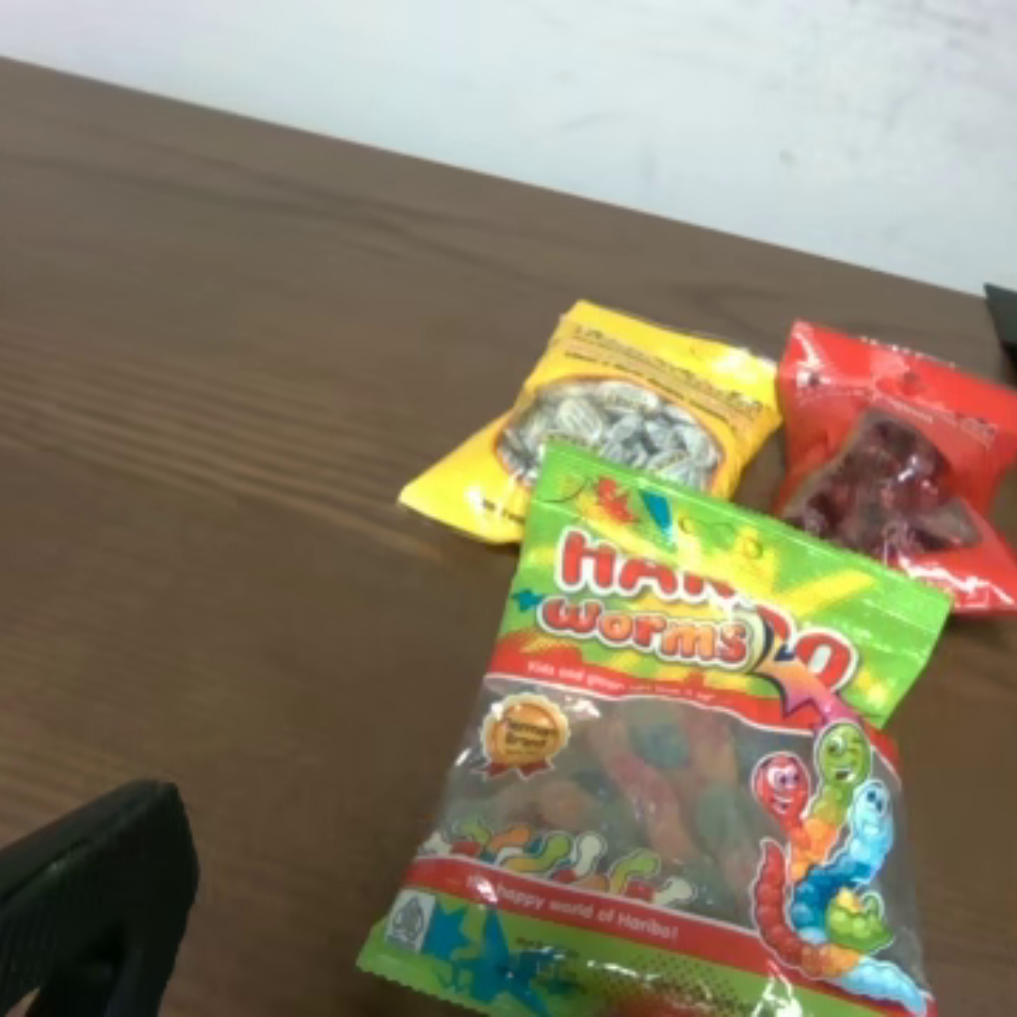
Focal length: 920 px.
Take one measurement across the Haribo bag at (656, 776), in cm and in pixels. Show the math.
Physical size ≈ 12.9 cm
Edge pixels: (476, 711), (908, 868)
Size in the image = √((908 − 476)² + (868 − 711)²) = 460 px
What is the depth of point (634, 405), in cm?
36.7
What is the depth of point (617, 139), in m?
0.606
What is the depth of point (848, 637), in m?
0.297
